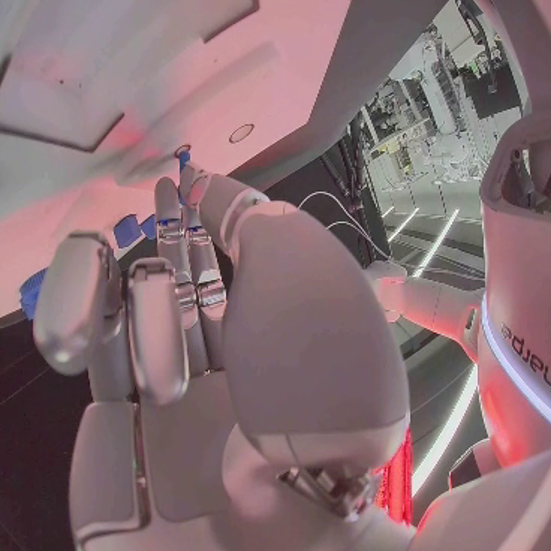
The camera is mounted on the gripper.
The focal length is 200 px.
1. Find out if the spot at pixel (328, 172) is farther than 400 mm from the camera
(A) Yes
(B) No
(A) Yes
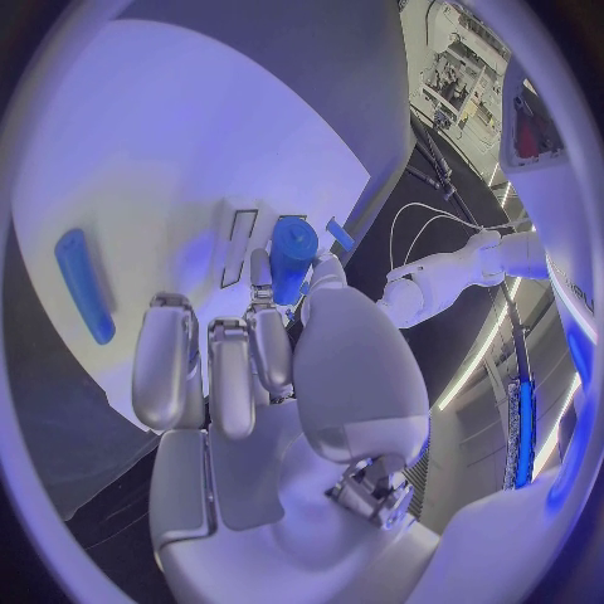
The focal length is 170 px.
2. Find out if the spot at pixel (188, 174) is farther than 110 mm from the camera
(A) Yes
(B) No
(B) No
